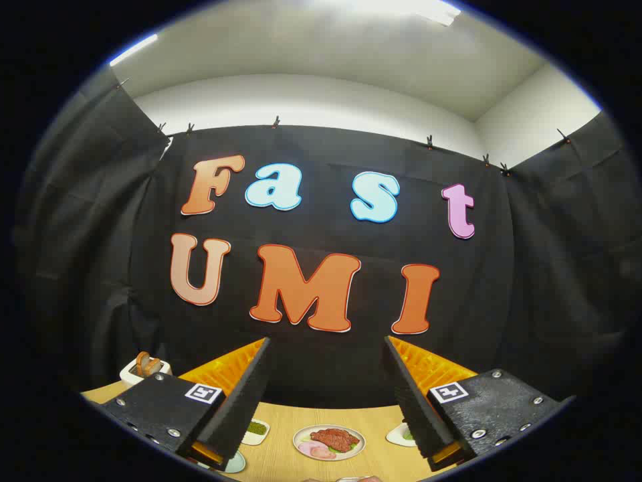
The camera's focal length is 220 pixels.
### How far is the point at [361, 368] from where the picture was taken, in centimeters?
About 68.2 cm

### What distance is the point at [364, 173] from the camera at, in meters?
About 0.841 m

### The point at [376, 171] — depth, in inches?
About 33.2 in

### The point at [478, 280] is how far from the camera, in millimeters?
About 724 mm

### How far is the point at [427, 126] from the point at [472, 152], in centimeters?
About 51.1 cm

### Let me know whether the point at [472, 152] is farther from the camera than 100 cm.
Yes

